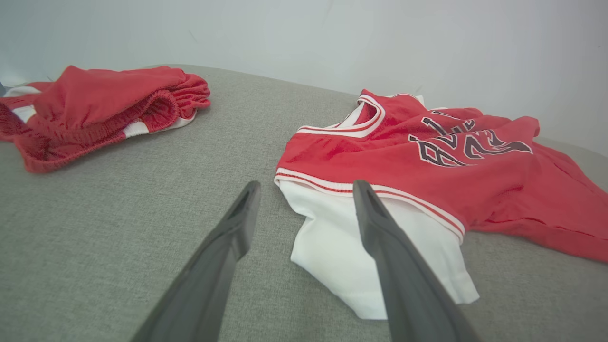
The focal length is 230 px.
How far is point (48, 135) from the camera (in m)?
0.182
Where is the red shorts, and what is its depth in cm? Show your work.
Location: (100, 109)
Edge pixels: (89, 69), (114, 143)
Size in the image = √((114 - 89)² + (143 - 69)²) = 78 px
Physical size ≈ 6.6 cm
Distance = focal length · physical size / size in the image = 230 · 6.6 / 78 = 19.5 cm
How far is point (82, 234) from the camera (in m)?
0.159
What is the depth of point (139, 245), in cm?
16.1
